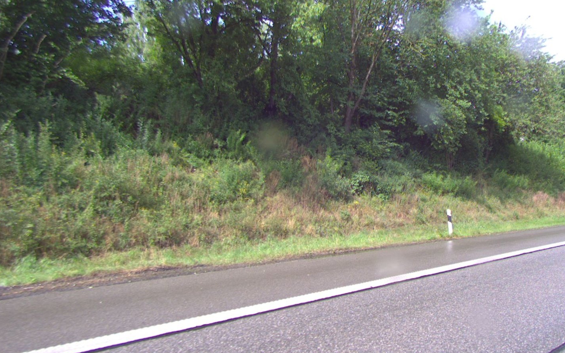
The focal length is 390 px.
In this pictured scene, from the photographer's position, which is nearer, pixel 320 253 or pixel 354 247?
pixel 320 253

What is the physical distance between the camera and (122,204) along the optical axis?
1091 centimetres

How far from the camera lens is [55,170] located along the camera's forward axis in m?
10.5

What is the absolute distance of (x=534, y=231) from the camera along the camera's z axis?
627 inches

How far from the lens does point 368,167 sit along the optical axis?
1966 centimetres

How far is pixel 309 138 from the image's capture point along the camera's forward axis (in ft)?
65.6

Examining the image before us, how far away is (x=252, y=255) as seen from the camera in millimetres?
9706

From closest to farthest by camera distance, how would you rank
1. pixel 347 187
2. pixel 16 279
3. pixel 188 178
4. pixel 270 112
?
1. pixel 16 279
2. pixel 188 178
3. pixel 347 187
4. pixel 270 112

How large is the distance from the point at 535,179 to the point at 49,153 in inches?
1304

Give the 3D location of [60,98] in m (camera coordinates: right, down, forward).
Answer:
(-7.40, -2.48, 13.96)

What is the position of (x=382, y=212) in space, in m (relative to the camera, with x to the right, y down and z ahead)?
(4.36, 1.52, 16.86)

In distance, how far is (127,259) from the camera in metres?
9.79

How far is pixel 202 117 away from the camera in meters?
16.5

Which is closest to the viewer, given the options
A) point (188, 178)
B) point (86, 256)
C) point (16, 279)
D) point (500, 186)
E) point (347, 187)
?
point (16, 279)

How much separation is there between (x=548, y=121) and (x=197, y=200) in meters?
27.7

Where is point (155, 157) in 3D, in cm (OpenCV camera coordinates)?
(-444, -64, 1434)

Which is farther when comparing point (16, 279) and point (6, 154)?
point (6, 154)

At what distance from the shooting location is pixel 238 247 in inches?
453

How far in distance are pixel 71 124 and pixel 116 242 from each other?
4735 millimetres

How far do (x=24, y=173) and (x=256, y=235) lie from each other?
6.34 meters

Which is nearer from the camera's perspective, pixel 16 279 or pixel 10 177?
pixel 16 279

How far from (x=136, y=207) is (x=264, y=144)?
6.79 metres

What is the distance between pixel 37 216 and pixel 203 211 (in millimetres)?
4251
